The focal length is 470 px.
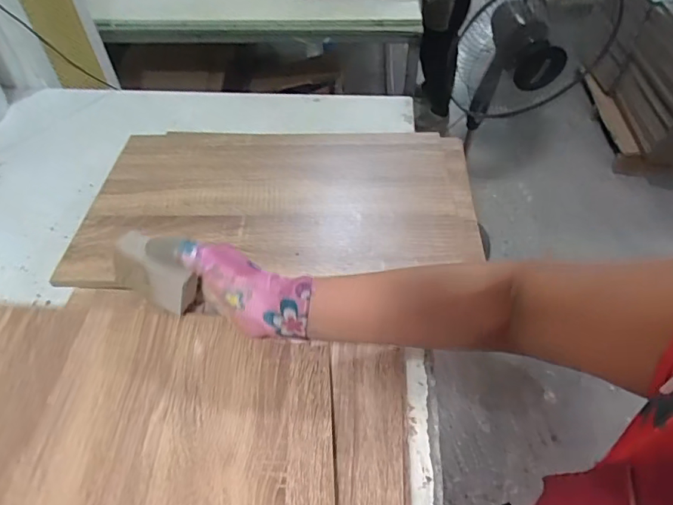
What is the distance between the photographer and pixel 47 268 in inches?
29.53

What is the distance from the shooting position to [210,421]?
1.219 feet

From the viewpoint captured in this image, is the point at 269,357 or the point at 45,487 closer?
the point at 45,487

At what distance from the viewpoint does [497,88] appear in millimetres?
1280

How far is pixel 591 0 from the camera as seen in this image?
183.7 cm

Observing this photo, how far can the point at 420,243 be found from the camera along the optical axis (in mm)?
670

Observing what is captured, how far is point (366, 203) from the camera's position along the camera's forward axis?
2.387ft

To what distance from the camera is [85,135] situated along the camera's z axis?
40.29 inches

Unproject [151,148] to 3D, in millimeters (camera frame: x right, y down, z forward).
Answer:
(-335, -189, 856)

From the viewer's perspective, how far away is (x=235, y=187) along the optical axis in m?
0.770

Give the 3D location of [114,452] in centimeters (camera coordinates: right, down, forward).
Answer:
(-16.1, 14.5, 34.2)

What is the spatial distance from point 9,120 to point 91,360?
3.056ft

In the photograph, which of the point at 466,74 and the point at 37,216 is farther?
the point at 466,74

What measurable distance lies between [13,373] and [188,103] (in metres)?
0.872

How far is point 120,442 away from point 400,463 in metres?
0.216

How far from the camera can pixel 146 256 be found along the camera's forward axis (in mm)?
398

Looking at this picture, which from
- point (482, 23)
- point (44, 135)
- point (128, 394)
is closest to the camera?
point (128, 394)

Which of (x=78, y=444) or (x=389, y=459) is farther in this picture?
(x=389, y=459)

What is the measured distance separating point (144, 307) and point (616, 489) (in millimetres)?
389

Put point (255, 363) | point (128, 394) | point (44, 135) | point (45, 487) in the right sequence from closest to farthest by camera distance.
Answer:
point (45, 487) → point (128, 394) → point (255, 363) → point (44, 135)

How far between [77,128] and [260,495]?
0.991m

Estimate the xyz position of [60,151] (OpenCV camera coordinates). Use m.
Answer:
(-0.572, -0.210, 0.980)

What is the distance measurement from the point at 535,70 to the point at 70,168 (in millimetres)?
1070
